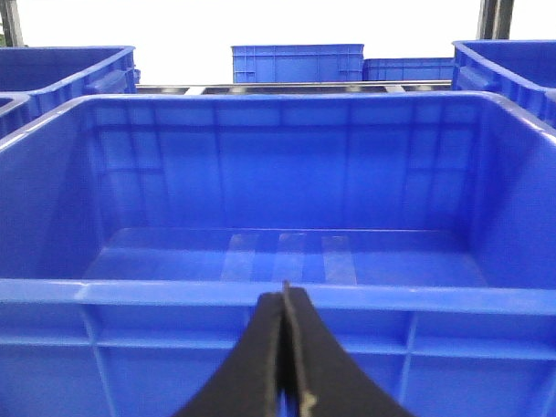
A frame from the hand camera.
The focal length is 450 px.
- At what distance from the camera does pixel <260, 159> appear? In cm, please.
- approximately 48.4 cm
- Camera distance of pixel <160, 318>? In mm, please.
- approximately 196 mm
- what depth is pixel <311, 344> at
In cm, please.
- approximately 8.6 cm
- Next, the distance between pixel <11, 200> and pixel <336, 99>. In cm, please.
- approximately 30.1 cm
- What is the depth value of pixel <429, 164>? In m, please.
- approximately 0.480 m
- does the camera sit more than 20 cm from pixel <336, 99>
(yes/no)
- yes
